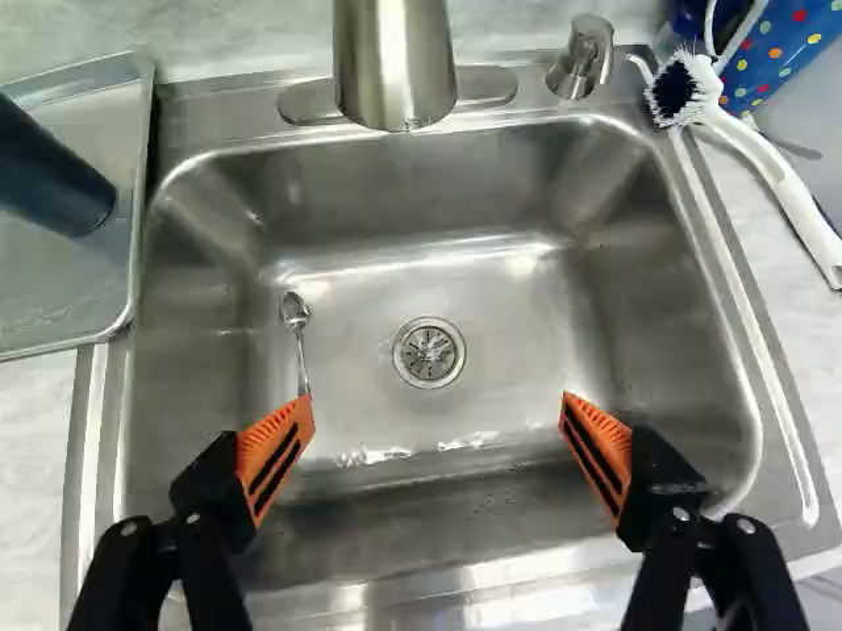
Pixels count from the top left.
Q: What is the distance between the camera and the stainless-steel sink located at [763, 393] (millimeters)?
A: I'd estimate 274 millimeters.
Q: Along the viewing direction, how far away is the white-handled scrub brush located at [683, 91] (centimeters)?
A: The white-handled scrub brush located at [683, 91] sits about 30.5 centimeters away.
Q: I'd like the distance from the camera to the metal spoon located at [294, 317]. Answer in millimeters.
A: Roughly 484 millimeters.
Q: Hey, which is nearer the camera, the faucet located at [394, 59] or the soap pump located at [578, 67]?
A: It looks like the faucet is nearer.
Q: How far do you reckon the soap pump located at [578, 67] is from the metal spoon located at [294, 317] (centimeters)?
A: 47.7 centimeters or so.
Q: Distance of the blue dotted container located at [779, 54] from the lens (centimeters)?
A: 27.2 centimeters from the camera.
